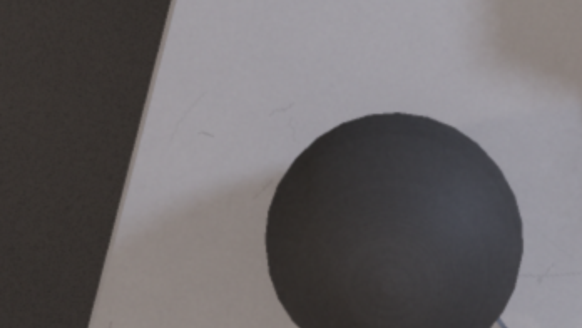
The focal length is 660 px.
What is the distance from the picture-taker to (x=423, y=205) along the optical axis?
0.395ft

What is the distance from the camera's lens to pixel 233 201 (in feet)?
0.596

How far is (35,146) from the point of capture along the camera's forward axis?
3.488ft

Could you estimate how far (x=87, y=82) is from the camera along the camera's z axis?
1.029m

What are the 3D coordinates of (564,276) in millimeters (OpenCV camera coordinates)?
(73, 30, 170)

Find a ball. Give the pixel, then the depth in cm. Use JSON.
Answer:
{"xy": [393, 241], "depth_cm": 11.9}

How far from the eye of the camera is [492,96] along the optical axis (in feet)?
0.541

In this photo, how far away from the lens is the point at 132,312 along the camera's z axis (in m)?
0.193

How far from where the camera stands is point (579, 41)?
0.159 meters

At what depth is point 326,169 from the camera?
13.0cm

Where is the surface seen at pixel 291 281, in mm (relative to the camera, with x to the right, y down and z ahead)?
(0, 23, 131)

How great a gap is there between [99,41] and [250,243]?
0.896 metres
